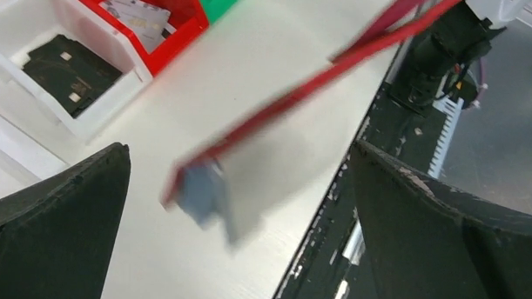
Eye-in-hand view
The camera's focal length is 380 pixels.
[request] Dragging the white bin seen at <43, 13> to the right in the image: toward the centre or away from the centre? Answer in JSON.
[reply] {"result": "toward the centre"}
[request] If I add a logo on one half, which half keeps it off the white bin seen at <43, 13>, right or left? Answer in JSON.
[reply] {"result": "right"}
